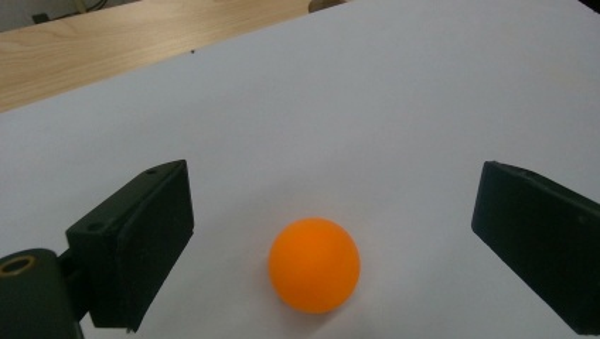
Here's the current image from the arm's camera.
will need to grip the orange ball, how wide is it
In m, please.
The width of the orange ball is 0.039m.
